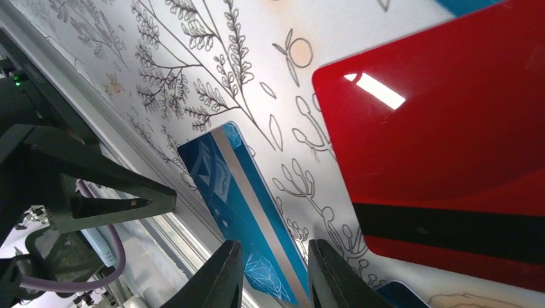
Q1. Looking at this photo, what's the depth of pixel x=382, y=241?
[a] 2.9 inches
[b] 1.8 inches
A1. a

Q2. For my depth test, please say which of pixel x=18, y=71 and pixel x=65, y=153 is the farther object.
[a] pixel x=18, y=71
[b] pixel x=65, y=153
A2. a

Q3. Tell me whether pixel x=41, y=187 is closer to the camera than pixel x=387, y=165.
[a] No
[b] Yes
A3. a

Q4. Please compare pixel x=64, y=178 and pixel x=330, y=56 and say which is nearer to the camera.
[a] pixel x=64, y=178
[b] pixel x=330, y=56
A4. b

